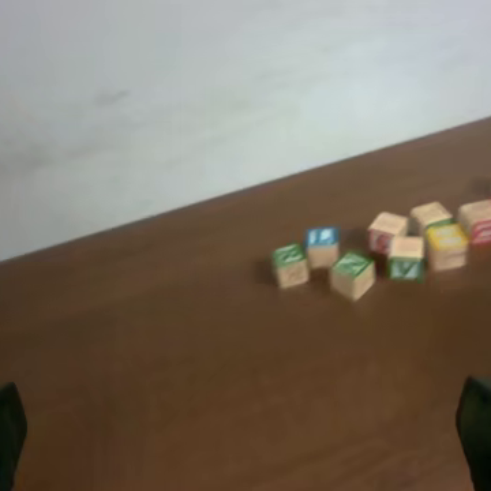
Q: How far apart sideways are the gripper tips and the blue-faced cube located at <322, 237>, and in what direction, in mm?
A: Right: 82 millimeters.
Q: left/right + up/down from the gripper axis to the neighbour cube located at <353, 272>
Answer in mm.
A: Right: 104 millimeters and down: 133 millimeters.
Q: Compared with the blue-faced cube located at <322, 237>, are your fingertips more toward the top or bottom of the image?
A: Bottom.
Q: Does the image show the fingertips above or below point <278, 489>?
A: Above.
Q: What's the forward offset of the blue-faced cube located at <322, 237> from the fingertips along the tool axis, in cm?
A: About 35 centimeters.
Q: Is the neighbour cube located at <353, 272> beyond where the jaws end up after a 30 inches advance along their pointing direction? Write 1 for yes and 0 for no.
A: 0
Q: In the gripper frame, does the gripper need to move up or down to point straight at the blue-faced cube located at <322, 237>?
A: Down.
